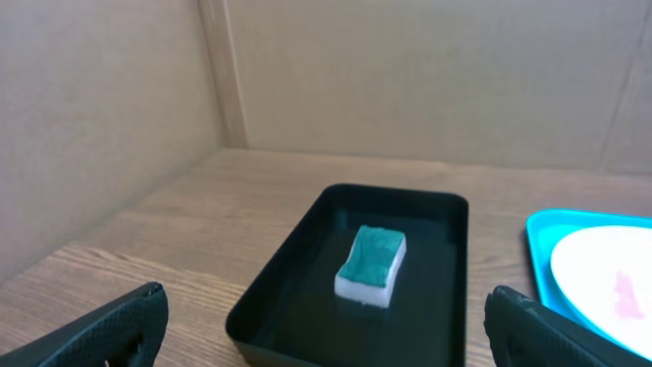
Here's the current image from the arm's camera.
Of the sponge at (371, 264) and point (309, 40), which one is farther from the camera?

point (309, 40)

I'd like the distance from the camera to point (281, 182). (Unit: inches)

23.4in

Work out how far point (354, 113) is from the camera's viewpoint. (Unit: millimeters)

638mm

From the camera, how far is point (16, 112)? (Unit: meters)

0.432m

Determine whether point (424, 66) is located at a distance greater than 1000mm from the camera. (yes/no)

no

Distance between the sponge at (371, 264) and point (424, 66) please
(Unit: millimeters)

373mm

